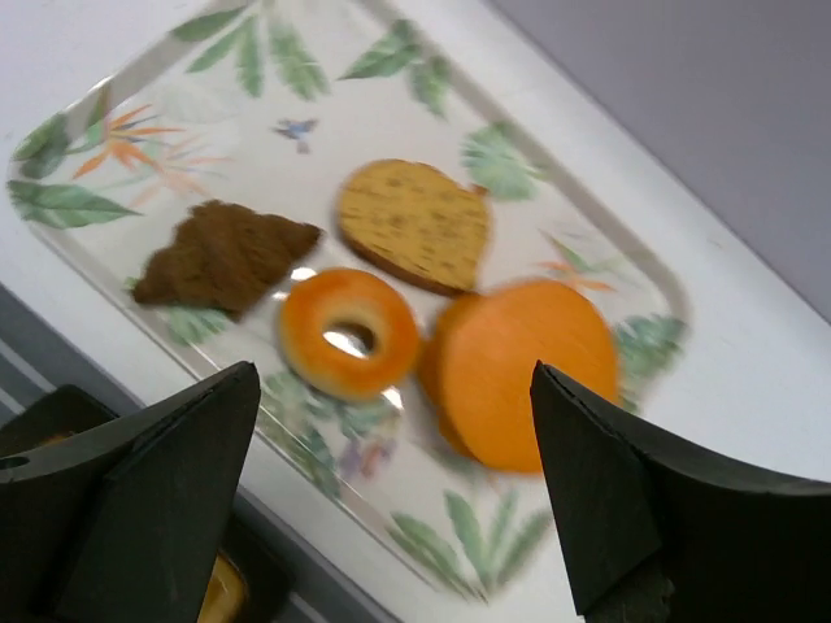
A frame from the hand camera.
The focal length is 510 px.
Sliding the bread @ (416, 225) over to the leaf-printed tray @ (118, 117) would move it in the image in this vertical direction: up.
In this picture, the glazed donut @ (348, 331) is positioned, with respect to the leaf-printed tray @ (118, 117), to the right.
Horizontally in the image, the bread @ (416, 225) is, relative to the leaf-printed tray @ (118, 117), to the right.
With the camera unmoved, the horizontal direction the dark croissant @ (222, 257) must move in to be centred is right.
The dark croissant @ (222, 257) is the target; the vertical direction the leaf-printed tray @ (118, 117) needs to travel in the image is down.
